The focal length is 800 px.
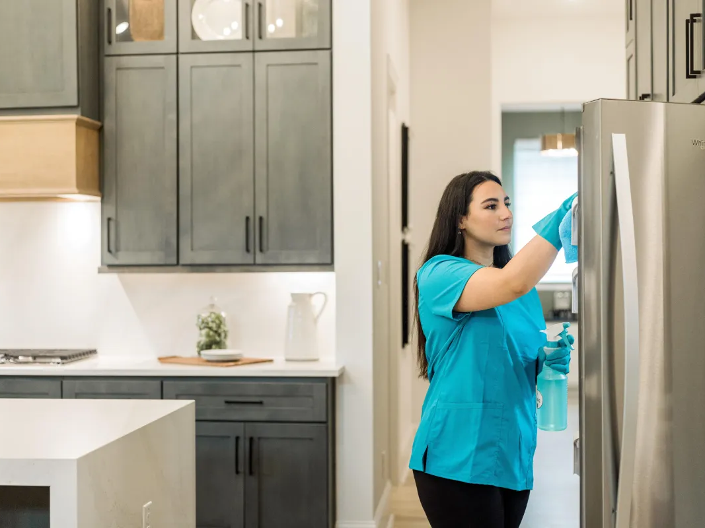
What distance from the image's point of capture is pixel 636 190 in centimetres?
150

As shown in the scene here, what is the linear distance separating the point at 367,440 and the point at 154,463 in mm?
1583

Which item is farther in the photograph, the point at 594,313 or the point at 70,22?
the point at 70,22

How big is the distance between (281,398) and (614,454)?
6.71ft

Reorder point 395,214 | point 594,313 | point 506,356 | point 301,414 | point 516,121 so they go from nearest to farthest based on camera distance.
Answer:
point 594,313, point 506,356, point 301,414, point 395,214, point 516,121

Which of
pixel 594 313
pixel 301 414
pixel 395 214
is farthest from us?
pixel 395 214

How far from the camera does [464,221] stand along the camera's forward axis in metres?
2.14

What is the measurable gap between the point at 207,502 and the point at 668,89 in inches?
96.1

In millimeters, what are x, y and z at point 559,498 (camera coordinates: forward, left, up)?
(4469, -1144, -1300)

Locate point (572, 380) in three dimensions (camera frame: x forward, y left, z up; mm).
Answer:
(8800, -2397, -1271)

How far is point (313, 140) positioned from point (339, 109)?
0.62 ft

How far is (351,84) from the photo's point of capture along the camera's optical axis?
11.6ft

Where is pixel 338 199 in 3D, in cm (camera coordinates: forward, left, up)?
(354, 6, 28)

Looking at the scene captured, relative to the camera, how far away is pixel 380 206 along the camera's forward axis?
3918 millimetres

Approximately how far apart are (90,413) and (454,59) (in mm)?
4345

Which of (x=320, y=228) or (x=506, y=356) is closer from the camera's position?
(x=506, y=356)

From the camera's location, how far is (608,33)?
7.05 m

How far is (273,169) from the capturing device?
3.63 metres

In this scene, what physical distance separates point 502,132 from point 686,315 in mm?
8064

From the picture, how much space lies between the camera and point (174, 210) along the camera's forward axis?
3693mm

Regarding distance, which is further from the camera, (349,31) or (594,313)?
(349,31)

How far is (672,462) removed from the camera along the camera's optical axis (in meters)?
1.51

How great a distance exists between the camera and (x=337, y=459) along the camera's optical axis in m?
3.48
